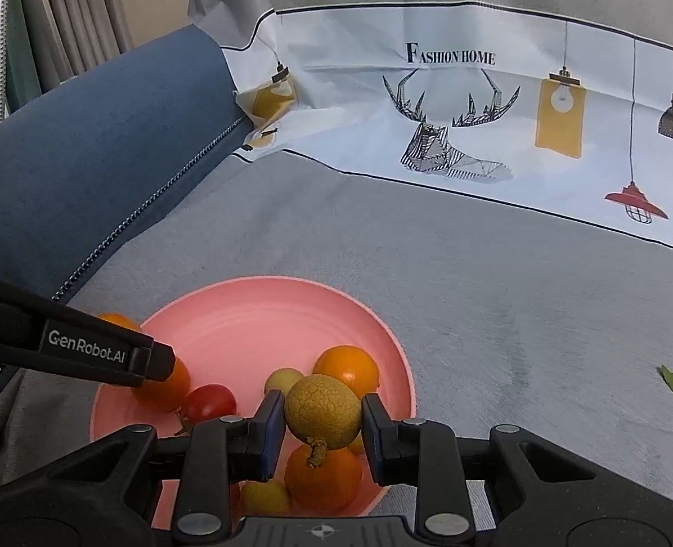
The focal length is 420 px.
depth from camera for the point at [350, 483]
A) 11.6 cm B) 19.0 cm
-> B
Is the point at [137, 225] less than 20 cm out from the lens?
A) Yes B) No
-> B
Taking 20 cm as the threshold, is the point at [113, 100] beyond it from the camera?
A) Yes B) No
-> A
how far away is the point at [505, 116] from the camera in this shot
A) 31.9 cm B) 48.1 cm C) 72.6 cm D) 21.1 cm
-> B
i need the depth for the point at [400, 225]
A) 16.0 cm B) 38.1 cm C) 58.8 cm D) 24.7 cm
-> B
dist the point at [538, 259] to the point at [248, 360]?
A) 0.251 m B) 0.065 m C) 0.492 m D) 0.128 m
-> A
